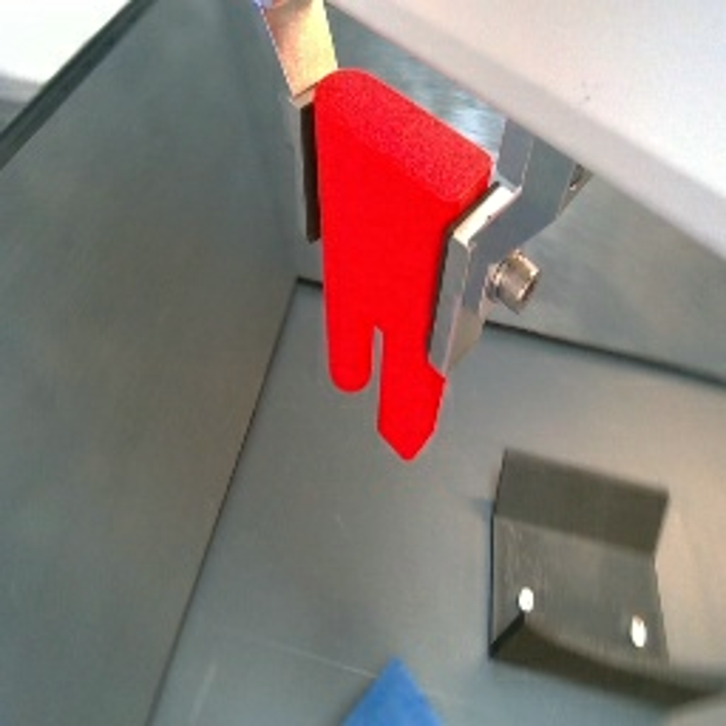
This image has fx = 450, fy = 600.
In camera coordinates, the point at 554,639 has a depth of 0.248 meters.
In this photo, of the point at 134,667 and the point at 662,341, the more distant one is the point at 662,341.
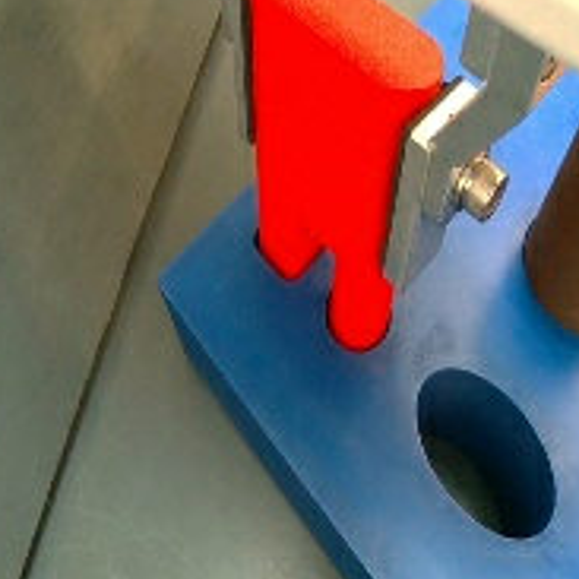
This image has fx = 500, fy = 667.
In camera coordinates, the point at 121,223 has a depth of 0.231 meters.
In this photo, of the point at 147,223 and the point at 555,378, the more distant one is the point at 147,223.
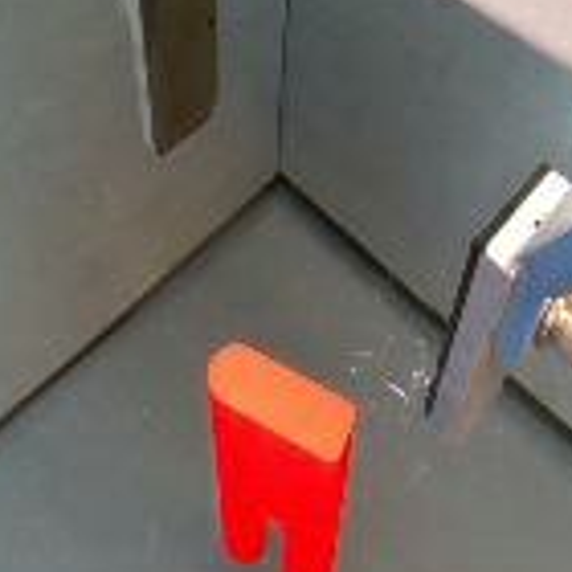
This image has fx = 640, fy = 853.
In camera coordinates, the point at 357,59 has a depth of 0.394 meters.
